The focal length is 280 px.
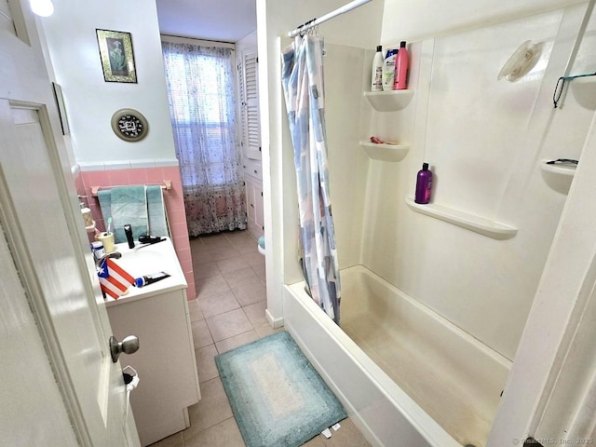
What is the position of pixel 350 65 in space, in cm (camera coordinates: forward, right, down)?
(174, 33, -98)

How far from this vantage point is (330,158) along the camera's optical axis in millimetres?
1891

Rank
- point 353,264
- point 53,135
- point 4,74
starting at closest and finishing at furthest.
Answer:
1. point 4,74
2. point 53,135
3. point 353,264

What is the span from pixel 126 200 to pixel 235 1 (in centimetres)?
171

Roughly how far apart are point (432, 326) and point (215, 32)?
3.26m

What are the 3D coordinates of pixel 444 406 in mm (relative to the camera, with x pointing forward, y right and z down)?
(1481, 770, 961)

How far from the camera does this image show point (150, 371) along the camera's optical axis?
1326 millimetres

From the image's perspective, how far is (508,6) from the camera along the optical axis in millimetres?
1206

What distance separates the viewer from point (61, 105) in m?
1.61

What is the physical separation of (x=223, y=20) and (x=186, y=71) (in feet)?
2.66

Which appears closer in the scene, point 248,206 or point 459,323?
point 459,323

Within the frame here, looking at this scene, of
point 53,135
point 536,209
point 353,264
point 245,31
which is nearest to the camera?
point 53,135

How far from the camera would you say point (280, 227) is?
6.29 feet

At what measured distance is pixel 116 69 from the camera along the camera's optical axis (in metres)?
1.81

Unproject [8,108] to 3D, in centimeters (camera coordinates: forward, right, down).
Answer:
(38, -39, -16)

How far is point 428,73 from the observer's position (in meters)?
1.54

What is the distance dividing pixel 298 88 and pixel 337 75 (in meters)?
0.37

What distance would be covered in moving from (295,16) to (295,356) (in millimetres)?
2081

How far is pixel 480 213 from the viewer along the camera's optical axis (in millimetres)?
1426

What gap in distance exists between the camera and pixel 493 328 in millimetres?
1463

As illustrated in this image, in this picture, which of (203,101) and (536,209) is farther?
(203,101)

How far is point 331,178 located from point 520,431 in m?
1.60

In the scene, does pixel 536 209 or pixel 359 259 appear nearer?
pixel 536 209
